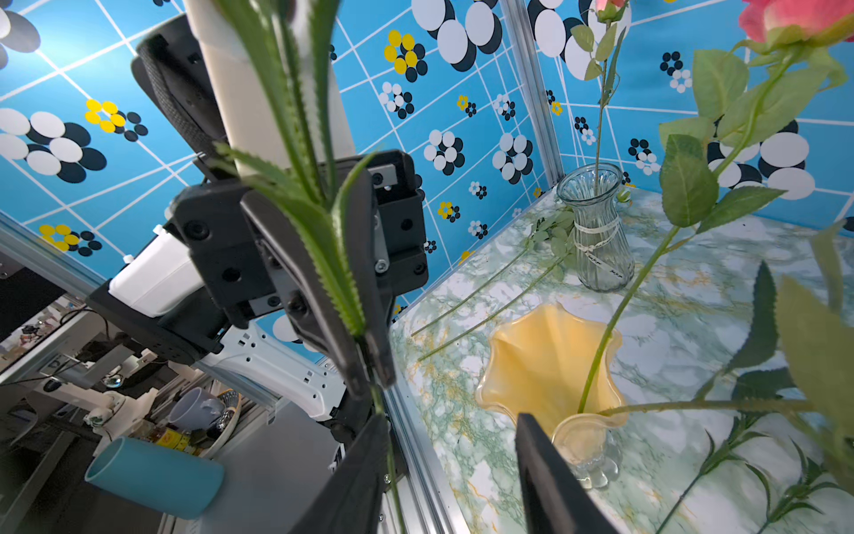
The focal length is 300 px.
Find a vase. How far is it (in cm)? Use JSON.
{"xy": [603, 258], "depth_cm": 52.5}
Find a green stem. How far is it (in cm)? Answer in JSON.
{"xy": [502, 269], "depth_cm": 73.6}
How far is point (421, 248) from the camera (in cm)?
17.2
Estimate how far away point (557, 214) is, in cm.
77.2
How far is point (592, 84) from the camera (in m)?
0.662
